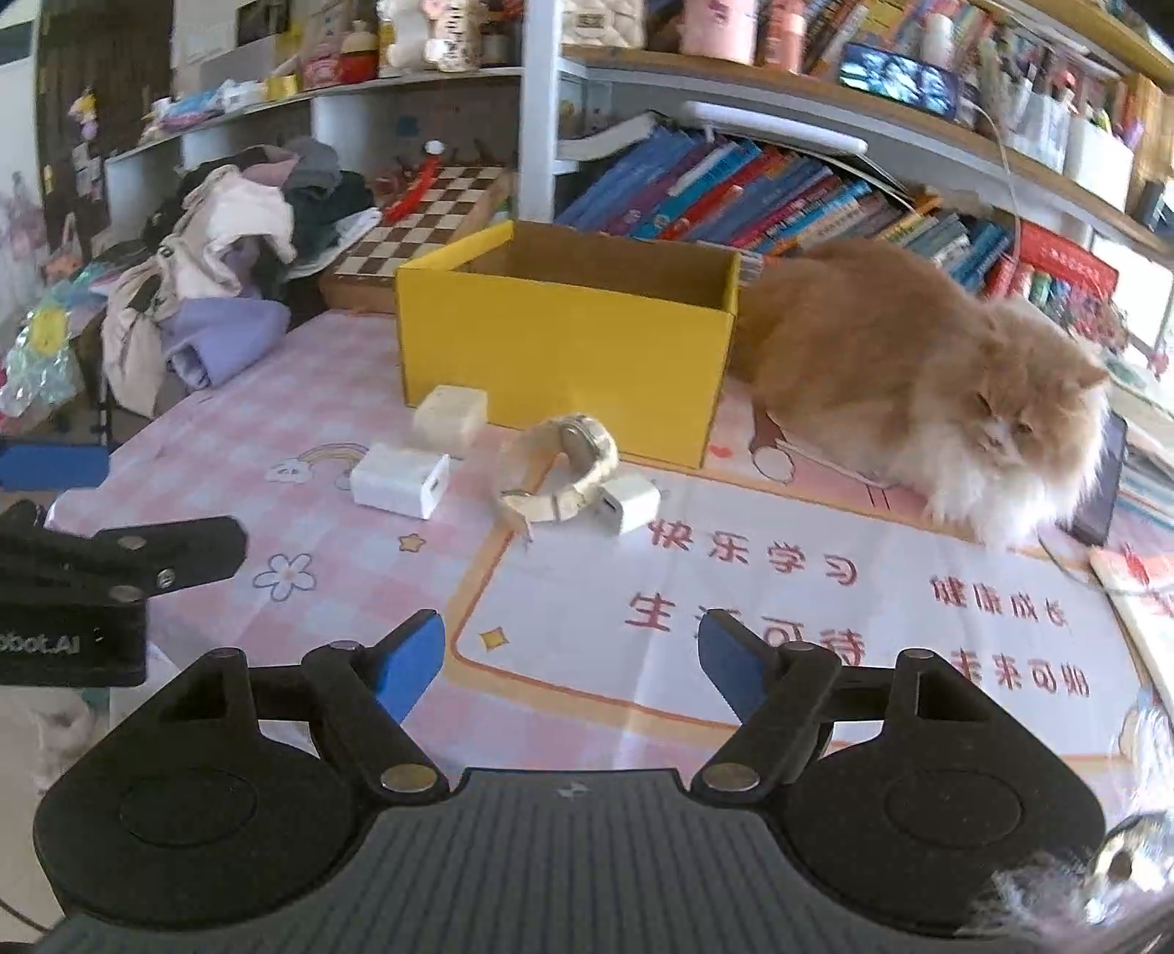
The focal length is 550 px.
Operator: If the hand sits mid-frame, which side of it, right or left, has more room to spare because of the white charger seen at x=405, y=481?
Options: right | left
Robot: right
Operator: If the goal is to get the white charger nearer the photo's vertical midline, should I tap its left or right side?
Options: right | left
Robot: left
